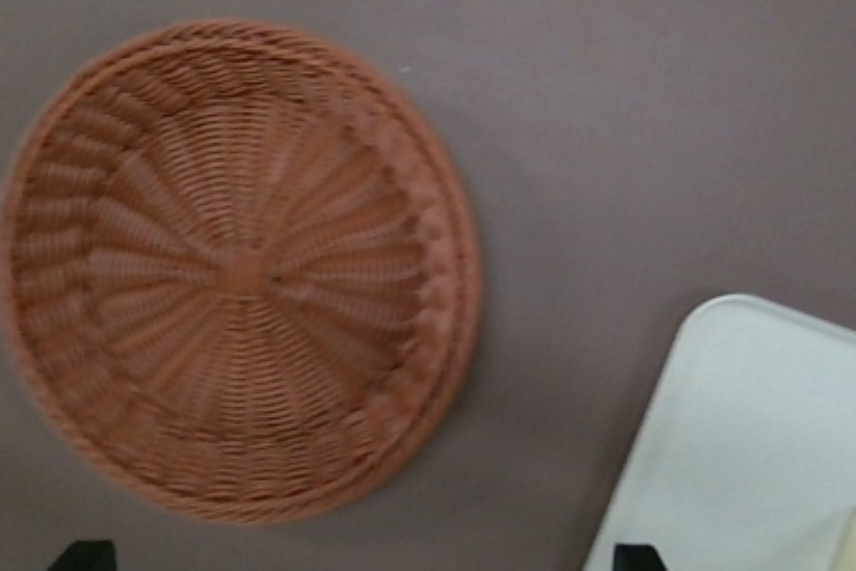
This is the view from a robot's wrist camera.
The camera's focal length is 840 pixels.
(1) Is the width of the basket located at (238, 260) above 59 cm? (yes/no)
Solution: No.
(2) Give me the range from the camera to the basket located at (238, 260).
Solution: Around 52.8 cm.
